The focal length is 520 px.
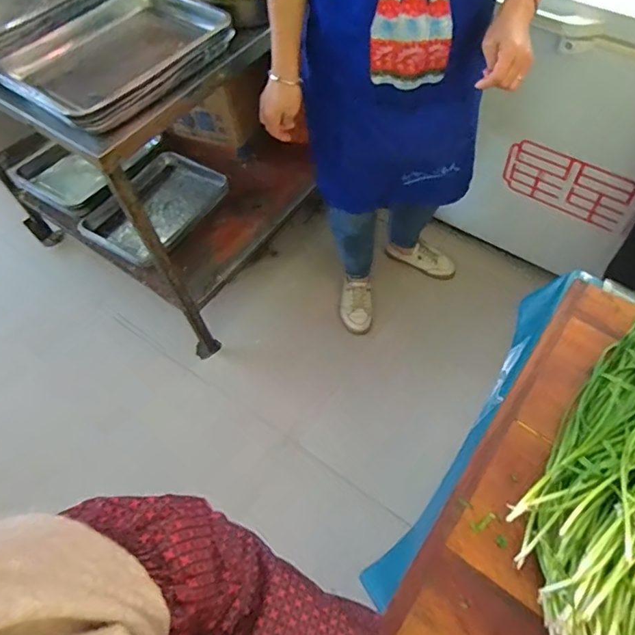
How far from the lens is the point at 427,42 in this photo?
2.658 feet

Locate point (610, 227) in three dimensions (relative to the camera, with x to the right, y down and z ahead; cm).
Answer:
(76.1, -23.4, 126.0)

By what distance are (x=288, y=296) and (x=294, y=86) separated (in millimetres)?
875

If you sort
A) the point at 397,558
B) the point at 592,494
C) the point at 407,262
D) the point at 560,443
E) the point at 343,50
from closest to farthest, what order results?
the point at 592,494, the point at 560,443, the point at 397,558, the point at 343,50, the point at 407,262

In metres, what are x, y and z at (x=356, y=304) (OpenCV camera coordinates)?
(0.123, -0.045, 1.550)

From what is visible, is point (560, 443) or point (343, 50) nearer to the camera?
point (560, 443)

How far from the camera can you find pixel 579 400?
0.620 meters

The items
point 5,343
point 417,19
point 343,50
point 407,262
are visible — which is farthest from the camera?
point 5,343

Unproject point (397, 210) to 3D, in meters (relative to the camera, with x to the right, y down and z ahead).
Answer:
(0.244, -0.327, 1.513)

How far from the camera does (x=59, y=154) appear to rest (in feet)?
5.758

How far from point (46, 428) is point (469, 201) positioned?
146.8cm

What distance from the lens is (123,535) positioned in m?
0.346

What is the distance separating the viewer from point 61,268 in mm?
1920

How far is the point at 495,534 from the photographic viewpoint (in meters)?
0.562

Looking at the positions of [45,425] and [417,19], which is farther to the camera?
[45,425]

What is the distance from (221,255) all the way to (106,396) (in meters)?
0.575

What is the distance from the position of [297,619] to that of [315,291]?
136.1cm

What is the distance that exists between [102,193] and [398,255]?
0.923 m

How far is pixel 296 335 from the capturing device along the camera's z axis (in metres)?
1.688

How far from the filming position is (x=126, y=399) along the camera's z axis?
1677 mm

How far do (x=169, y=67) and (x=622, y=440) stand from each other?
97.6 centimetres

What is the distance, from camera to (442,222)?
1.683 m

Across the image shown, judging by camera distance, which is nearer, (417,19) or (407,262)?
(417,19)
